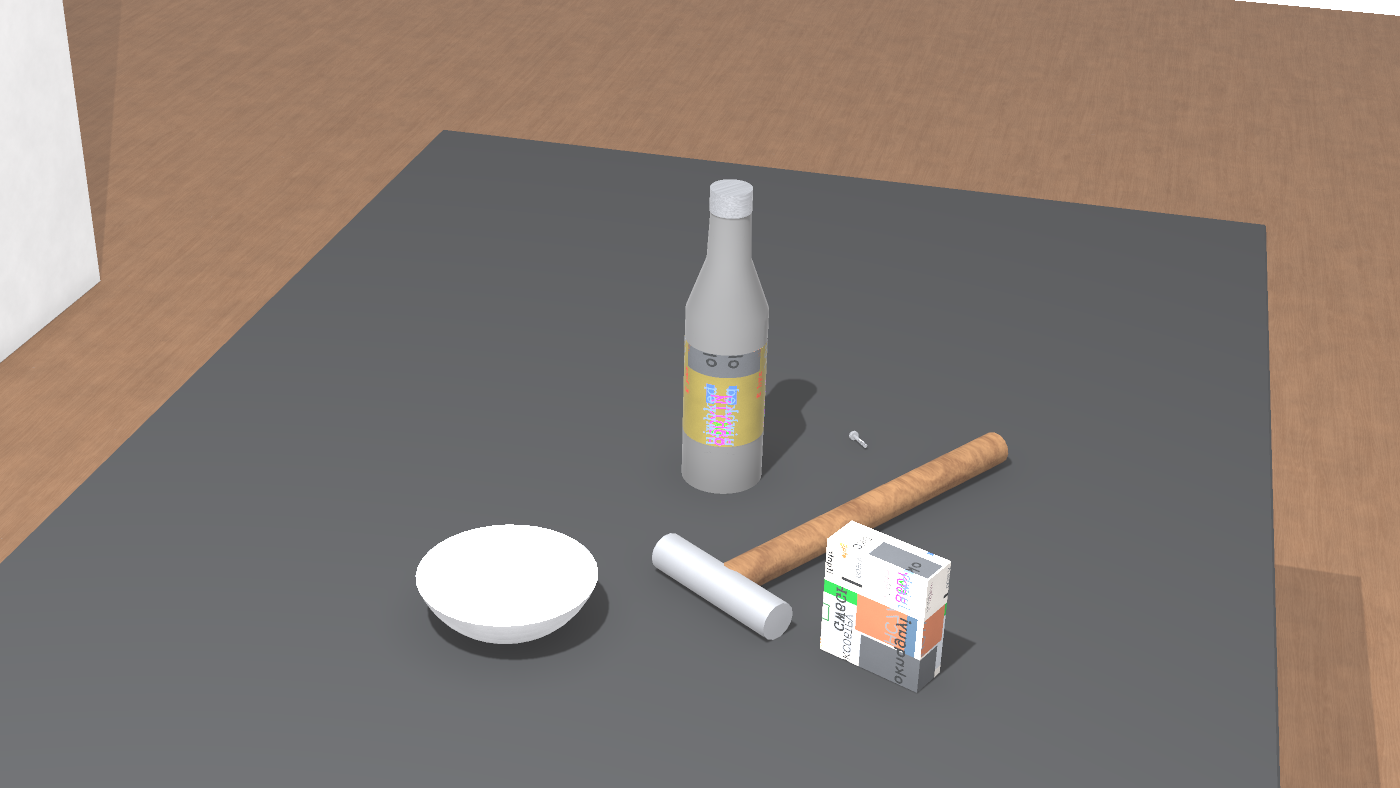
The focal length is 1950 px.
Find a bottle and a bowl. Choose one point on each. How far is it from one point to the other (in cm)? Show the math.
Bottle: at (725, 353), depth: about 138.0 cm
Bowl: at (507, 582), depth: about 131.7 cm
Difference in the image plane: about 21.6 cm
Depth difference = 138.0 - 131.7 = 6.3 cm
Distance = sqrt(difference in the image plane^2 + depth difference^2) = sqrt(21.6^2 + 6.3^2) = 22.5 cm
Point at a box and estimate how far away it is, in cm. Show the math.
Pixel: (884, 605)
Edges: (876, 674), (890, 536)
Size in pixels = sqrt((890 - 876)^2 + (674 - 536)^2) = 139 px
Real size: about 9.2 cm
Depth = focal length * real size / size in pixels = 1950 * 9.2 / 139 = 129.1 cm
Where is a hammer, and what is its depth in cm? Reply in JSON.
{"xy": [810, 537], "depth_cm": 134.4}
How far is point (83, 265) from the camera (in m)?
3.611
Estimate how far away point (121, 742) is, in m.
1.168
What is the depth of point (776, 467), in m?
1.471
